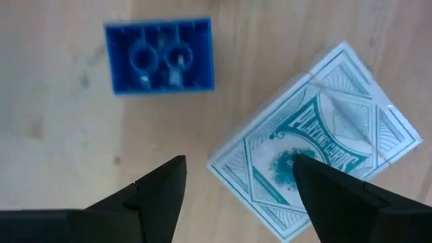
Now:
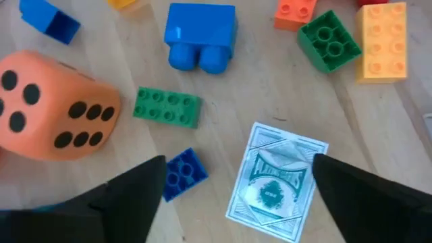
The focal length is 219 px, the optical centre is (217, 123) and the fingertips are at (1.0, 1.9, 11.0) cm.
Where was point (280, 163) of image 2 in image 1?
[336, 130]
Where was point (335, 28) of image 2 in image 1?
out of view
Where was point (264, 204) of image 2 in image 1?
[274, 175]
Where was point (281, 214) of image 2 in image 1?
[290, 199]
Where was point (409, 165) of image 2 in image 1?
out of view
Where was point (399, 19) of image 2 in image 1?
out of view
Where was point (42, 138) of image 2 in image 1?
out of view
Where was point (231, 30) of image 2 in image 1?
out of view
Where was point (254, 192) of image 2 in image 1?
[272, 153]
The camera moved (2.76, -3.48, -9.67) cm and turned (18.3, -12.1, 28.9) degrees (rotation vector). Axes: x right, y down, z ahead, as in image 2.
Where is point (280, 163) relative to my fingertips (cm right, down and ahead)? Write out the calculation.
Same point in image 1: (336, 130)
Lens distortion: small
With the camera's turn undone = (336, 130) rotated by (-18.3, 12.1, -28.9) degrees = (411, 123)
Shift in x = 411 − 280 = 131 px
Pixels from centre = 411 − 217 = 194 px
Depth = (focal length × move right − pixels from centre × move ahead) / shift = (219 × 2.76 − 194 × (-9.67)) / 131 = (604.44 − (-1875.98)) / 131 = 2480.42 / 131 = 18.9 cm
Right of the camera = (x − centre x) × depth / focal length = (280 − 217) × 18.9 / 219 = 5.4 cm
Down from the camera = (y − centre y) × depth / focal length = (163 − 123) × 18.9 / 219 = 3.5 cm
From the fingertips = (right, down, depth) − fingertips = (5.4, 3.5, 18.9) − (1.0, 1.9, 11.0) = (4.4, 1.6, 7.9) cm
Between the fingers? no
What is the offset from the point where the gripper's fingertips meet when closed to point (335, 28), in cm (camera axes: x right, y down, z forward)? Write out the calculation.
Same point in image 1: out of view, so can't triangulate
Depth ≈ 18.5 cm
Right of the camera = (x − centre x) × depth / focal length = (335 − 217) × 18.5 / 219 = 10.0 cm
Down from the camera = (y − centre y) × depth / focal length = (28 − 123) × 18.5 / 219 = -8.0 cm
From the fingertips = (right, down, depth) − fingertips = (10.0, -8.0, 18.5) − (1.0, 1.9, 11.0) = (9.0, -9.9, 7.5) cm
Between the fingers? no
